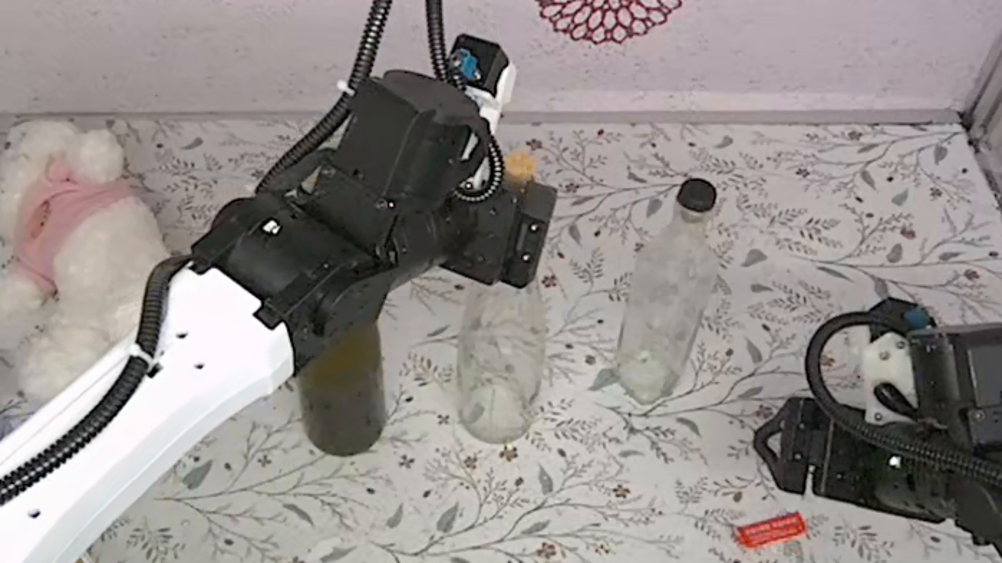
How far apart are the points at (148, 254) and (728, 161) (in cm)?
64.3
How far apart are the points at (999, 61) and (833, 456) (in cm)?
69.5
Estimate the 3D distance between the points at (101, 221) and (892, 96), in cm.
91.3
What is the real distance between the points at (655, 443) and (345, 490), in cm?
28.5
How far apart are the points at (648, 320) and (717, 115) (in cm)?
39.2
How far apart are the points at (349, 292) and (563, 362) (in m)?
0.534
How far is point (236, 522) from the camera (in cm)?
93.1
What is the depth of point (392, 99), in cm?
54.8
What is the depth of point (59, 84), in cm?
123.4
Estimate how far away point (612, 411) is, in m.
1.002
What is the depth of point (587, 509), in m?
0.939
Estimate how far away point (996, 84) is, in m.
1.222
